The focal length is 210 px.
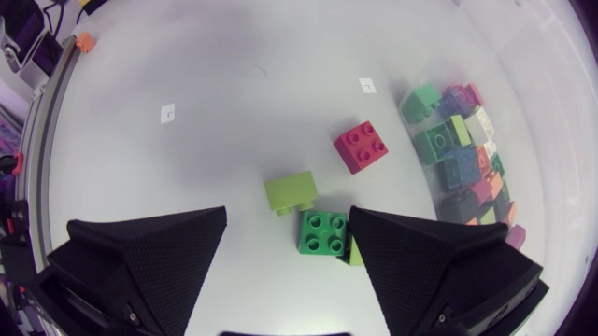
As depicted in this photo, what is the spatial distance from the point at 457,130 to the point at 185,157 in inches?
8.56

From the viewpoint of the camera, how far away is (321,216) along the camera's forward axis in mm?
142

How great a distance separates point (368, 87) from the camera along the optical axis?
0.654 ft

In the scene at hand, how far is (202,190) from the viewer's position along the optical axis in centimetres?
15.8

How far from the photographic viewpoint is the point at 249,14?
0.717 ft

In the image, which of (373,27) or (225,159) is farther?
(373,27)

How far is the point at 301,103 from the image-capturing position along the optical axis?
18.7 cm

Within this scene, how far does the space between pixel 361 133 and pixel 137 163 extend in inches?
7.77

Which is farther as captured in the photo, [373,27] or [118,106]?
[373,27]

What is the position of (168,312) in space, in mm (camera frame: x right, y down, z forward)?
(-39, 49, 46)

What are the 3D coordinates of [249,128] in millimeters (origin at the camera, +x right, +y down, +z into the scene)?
(-35, -25, 176)

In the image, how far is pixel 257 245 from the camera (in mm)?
151

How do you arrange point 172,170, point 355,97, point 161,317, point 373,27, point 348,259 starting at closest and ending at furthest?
point 161,317, point 348,259, point 172,170, point 355,97, point 373,27

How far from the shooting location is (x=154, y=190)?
154mm

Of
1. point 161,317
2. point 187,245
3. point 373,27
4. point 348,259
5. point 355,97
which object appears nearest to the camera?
point 161,317

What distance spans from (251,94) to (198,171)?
8.2cm

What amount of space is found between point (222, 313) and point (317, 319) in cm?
7.7

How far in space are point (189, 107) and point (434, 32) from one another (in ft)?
1.27

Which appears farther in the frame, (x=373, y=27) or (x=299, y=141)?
(x=373, y=27)

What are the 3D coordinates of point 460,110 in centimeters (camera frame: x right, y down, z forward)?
(12.1, -3.3, 11.3)

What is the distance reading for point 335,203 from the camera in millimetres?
165

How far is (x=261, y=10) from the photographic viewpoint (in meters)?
0.22

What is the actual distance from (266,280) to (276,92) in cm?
16.0
